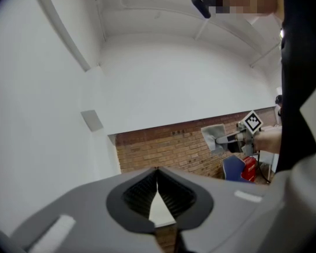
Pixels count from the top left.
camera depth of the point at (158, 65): 102.2 centimeters
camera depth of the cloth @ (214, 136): 33.9 centimeters
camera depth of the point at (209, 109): 106.3 centimeters
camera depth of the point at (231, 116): 129.9 centimeters
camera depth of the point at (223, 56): 133.8 centimeters
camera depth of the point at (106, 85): 87.5 centimeters
